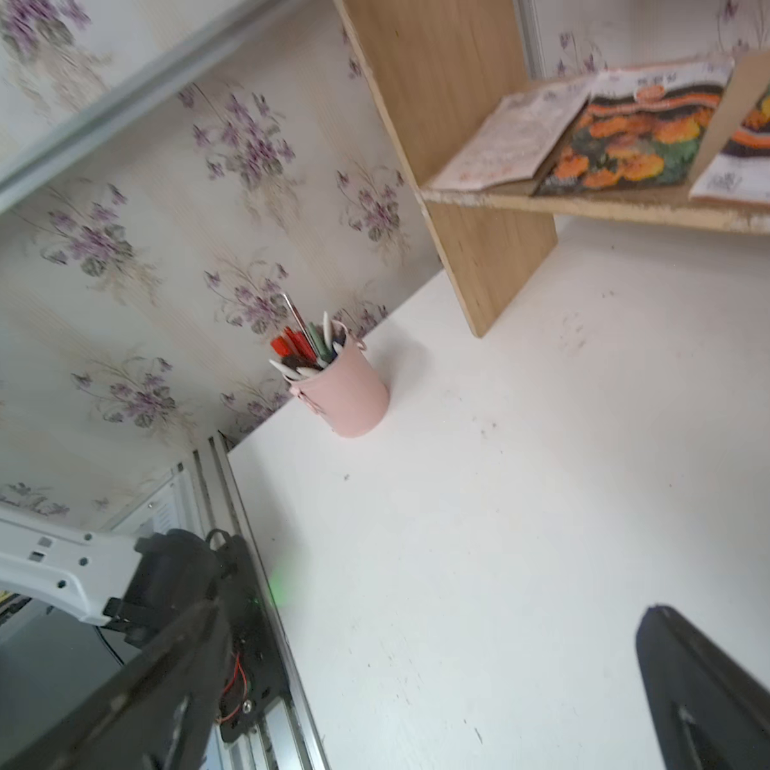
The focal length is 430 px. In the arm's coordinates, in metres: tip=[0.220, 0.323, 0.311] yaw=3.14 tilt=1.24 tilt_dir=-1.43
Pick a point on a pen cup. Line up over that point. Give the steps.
Pen cup: at (344, 394)
Where the gripper would land: (591, 757)
Error right in the image ≈ -0.203 m
Error up in the image ≈ 0.319 m
Image right, in the arm's axes = (cos(yaw), sin(yaw)) = (cos(3.14), sin(3.14)) = (-1.000, 0.002)
Image up, in the arm's axes = (-sin(yaw), cos(yaw)) = (-0.002, -1.000)
Move = error right * image right + error up * image up = -0.203 * (-1.000, 0.002) + 0.319 * (-0.002, -1.000) = (0.202, -0.319) m
New position = tip + move = (0.220, 0.323) + (0.202, -0.319) = (0.422, 0.004) m
Length of the move = sqrt(0.202^2 + (-0.319)^2) = 0.378 m
Lined up before moving (within 0.02 m)? 0.378 >= 0.02, so no
